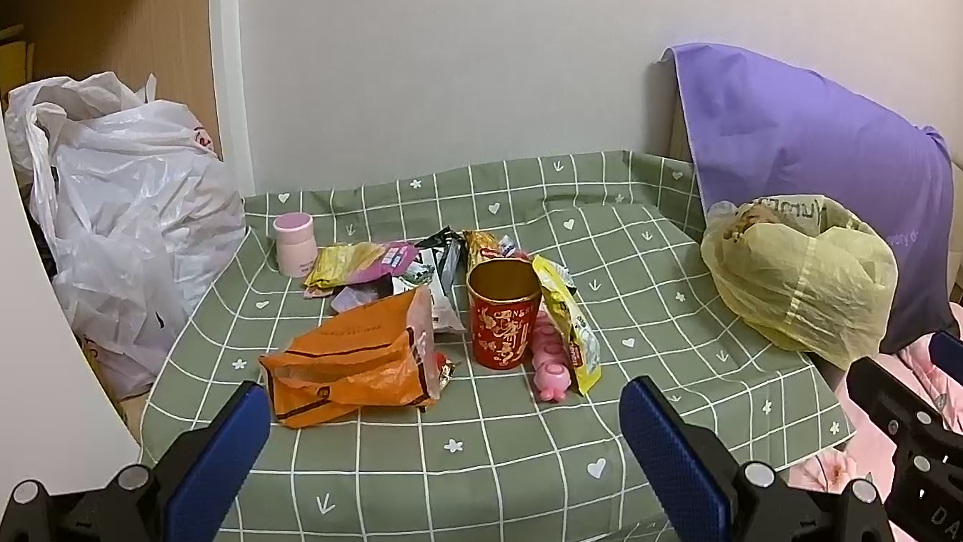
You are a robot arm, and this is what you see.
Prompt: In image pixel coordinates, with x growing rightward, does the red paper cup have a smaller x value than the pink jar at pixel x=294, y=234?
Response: no

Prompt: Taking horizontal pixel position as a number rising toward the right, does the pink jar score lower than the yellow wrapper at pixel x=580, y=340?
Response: yes

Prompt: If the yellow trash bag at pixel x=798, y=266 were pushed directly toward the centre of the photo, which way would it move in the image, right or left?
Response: left

